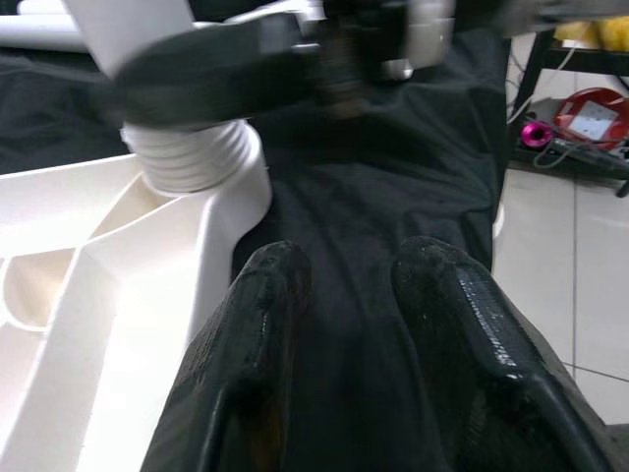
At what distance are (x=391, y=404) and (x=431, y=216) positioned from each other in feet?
0.309

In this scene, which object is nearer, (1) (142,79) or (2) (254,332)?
(2) (254,332)

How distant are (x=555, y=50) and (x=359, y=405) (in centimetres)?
91.0

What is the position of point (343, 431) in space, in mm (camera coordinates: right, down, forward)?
(10, 74, 149)

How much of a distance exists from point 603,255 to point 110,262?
1.062 m

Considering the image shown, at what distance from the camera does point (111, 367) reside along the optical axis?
0.528 feet

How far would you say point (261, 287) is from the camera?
0.071m

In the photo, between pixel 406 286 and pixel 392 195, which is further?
pixel 392 195

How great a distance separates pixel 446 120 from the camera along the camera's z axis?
0.231 meters

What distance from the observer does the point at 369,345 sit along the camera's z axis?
0.169 meters

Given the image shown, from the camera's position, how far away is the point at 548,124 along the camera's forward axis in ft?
3.078

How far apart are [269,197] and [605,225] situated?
3.432 feet

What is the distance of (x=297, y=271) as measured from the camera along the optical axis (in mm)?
88

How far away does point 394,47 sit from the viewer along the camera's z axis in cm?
12.4

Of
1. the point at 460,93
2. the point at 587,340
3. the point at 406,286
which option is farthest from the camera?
the point at 587,340

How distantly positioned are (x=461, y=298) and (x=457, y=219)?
0.467 feet

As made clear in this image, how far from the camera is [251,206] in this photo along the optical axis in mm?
188

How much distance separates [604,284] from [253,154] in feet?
3.227

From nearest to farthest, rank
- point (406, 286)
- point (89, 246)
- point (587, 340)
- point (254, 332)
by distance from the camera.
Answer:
point (254, 332)
point (406, 286)
point (89, 246)
point (587, 340)

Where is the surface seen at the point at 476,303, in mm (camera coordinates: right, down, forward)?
(26, 11, 65)

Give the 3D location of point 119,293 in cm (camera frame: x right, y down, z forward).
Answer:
(-9.0, 2.7, 18.1)

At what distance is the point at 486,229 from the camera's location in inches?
7.69

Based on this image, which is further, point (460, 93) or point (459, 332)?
point (460, 93)
